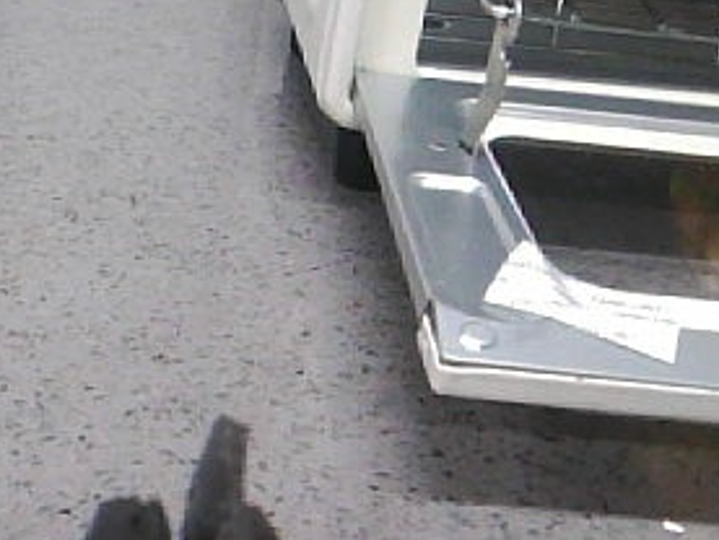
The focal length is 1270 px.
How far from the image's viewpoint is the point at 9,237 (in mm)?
340

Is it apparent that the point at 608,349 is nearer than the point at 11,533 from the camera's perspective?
No

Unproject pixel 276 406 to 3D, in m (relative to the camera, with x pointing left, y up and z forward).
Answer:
(0.018, -0.030, 0.282)

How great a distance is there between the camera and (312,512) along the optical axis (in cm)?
24.8

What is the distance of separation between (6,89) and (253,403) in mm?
219

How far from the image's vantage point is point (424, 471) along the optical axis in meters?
0.268

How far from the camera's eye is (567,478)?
0.903ft

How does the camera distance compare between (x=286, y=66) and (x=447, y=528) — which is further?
(x=286, y=66)

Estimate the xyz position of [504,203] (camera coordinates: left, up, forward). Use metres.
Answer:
(-0.034, 0.016, 0.312)

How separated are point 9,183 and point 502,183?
0.484ft

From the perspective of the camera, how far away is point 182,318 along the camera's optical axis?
1.025 ft

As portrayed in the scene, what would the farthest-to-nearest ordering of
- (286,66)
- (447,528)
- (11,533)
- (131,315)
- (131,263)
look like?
(286,66) → (131,263) → (131,315) → (447,528) → (11,533)

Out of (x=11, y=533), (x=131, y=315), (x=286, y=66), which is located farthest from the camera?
(x=286, y=66)

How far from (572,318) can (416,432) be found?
45 mm

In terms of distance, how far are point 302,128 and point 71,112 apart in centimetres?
8.2

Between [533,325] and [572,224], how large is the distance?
0.514ft

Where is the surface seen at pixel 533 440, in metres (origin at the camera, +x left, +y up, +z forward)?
(-0.038, -0.038, 0.287)

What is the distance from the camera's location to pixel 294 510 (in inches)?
9.77

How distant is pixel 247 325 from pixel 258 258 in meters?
0.041

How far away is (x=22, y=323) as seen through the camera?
0.977 ft

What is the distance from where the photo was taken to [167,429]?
10.47 inches

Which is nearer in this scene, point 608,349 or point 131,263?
point 608,349

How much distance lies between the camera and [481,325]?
252 mm
